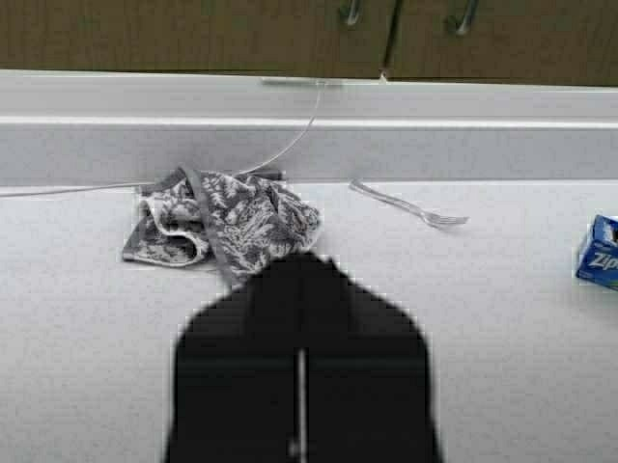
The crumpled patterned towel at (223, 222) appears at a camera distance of 77.7 cm.
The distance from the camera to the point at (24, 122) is 77.0 cm.
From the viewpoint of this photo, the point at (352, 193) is 90.6 cm away.
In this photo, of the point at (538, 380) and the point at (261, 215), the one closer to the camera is the point at (538, 380).
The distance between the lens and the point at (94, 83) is 77.1 cm.
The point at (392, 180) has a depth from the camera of 93.5 cm.
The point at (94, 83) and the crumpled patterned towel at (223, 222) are 22.6 cm apart.
